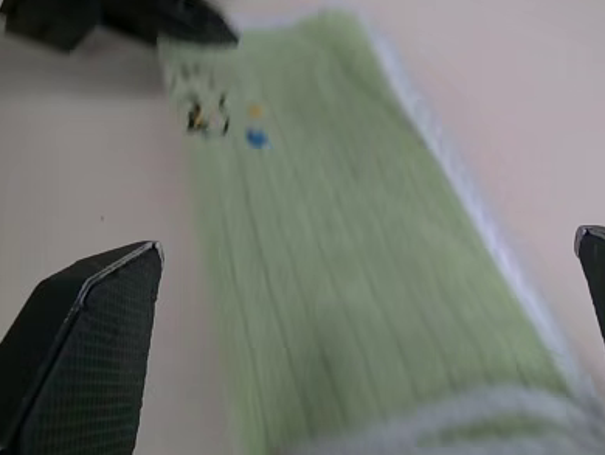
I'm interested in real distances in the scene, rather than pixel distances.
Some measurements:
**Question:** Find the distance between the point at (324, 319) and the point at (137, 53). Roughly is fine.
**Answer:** Around 17 cm

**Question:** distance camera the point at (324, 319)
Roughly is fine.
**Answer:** Around 20 cm

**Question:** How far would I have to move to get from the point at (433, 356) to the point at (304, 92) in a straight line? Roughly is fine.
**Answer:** Around 14 cm

